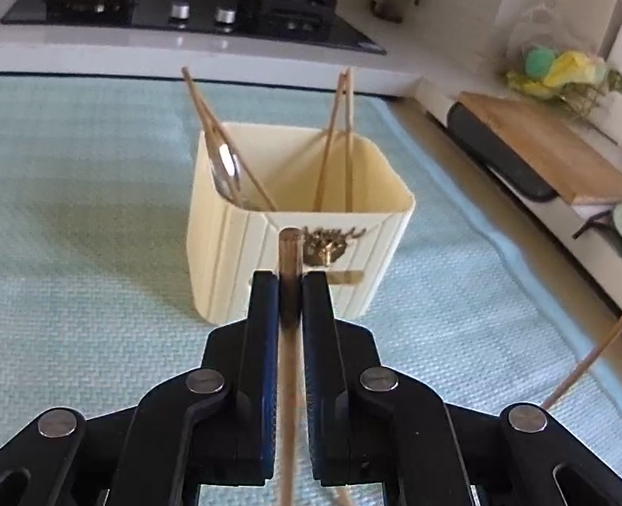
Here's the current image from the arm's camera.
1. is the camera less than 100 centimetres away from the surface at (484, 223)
Yep.
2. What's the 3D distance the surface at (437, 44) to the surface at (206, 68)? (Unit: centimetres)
Roughly 68.3 centimetres.
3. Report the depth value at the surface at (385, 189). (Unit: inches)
Roughly 16.0 inches.
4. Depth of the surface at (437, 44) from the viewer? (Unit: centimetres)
Roughly 111.3 centimetres.
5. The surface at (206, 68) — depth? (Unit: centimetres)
Roughly 70.6 centimetres.
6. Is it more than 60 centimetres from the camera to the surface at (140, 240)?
Nope.
